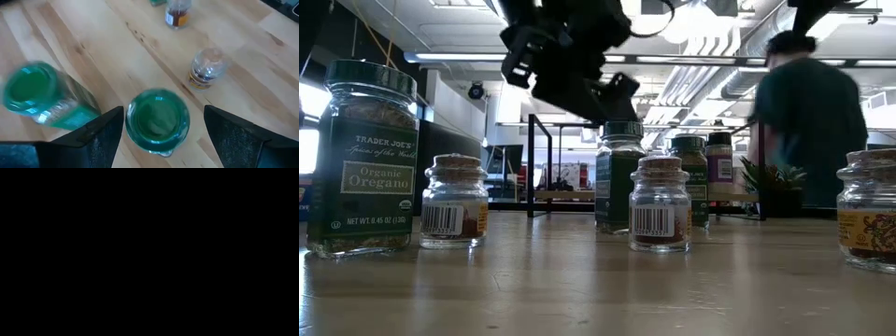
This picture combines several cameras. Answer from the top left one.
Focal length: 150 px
[INFO] the green-lidded jar near (158, 121) distance to camera: 102 millimetres
[INFO] the green-lidded jar near (158, 121) grasp width: 44 millimetres
